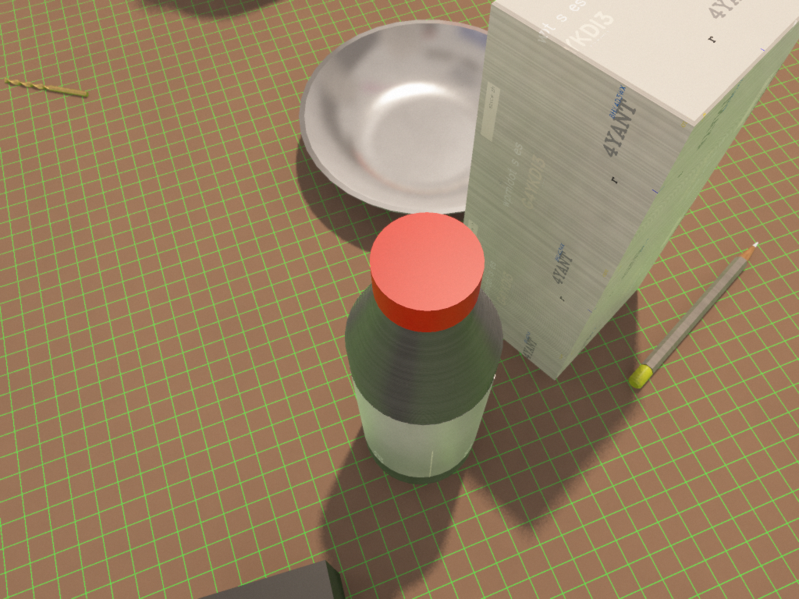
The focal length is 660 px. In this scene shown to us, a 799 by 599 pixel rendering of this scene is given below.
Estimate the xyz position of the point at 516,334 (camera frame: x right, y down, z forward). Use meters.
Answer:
(0.056, 0.017, 0.314)

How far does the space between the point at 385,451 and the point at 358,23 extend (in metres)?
0.301

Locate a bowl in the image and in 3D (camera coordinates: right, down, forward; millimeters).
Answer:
(398, 115), at (-1, -110, 394)

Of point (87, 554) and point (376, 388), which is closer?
point (376, 388)

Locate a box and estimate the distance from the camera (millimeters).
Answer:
(603, 147), 189 millimeters

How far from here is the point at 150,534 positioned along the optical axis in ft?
0.949

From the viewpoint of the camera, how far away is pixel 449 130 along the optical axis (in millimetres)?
388

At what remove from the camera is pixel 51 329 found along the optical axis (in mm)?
336

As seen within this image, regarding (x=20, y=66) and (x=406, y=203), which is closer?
(x=406, y=203)

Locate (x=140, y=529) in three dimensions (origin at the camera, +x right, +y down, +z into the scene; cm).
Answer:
(-11.4, 10.1, 29.0)

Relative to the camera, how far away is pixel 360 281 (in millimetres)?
346

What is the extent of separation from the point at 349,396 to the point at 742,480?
7.19 inches

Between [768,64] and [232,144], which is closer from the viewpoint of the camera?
[768,64]

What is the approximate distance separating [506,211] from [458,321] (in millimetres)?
85

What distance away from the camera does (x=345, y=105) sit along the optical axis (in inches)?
15.26

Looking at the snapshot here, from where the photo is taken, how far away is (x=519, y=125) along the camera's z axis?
210 millimetres

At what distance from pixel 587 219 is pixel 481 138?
0.152 feet

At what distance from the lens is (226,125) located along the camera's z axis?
39.7 cm

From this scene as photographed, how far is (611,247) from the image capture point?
0.713 ft
